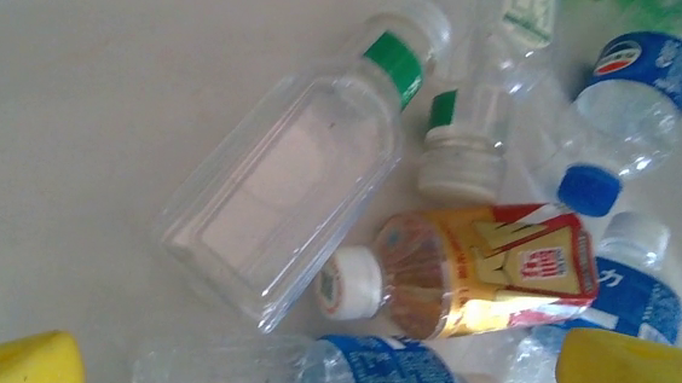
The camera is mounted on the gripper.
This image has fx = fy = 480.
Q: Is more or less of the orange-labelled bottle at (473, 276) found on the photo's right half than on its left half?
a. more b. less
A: a
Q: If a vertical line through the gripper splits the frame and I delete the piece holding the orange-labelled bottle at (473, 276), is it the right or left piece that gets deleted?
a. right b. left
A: a
